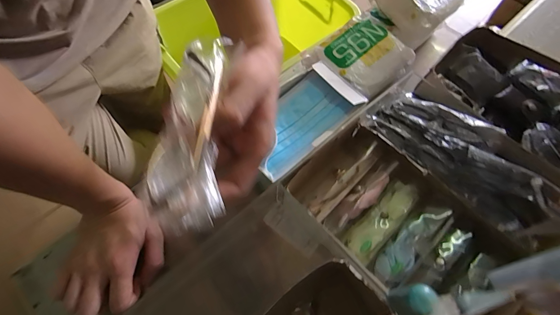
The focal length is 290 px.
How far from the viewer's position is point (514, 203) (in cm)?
38.6

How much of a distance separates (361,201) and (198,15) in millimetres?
1779

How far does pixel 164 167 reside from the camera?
0.191 m

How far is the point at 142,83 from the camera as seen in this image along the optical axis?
641mm

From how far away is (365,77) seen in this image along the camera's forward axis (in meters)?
0.450

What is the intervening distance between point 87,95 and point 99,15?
138 mm

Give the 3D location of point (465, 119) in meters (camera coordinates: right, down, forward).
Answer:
(0.252, -0.051, 0.398)

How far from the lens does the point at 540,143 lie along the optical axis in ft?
1.380

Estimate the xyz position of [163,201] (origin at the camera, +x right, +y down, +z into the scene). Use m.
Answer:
(-0.072, 0.027, 0.182)

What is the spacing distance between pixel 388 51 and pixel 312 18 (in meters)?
0.559

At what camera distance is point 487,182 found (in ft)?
1.284

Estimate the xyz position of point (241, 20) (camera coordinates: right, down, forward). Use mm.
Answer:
(-44, -156, 335)

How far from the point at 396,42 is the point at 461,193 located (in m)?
0.253

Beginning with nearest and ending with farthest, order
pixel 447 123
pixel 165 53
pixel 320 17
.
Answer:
pixel 447 123 < pixel 165 53 < pixel 320 17

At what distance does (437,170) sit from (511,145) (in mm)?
116

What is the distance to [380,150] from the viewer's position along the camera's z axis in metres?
0.430

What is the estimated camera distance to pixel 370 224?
39.3 centimetres

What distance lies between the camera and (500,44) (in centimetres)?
50.7

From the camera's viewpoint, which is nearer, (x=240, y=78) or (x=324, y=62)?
(x=240, y=78)

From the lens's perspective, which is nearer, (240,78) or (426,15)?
(240,78)

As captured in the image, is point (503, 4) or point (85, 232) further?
point (503, 4)

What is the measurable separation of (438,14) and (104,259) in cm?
58.7

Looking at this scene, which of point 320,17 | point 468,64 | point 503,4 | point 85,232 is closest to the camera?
point 85,232
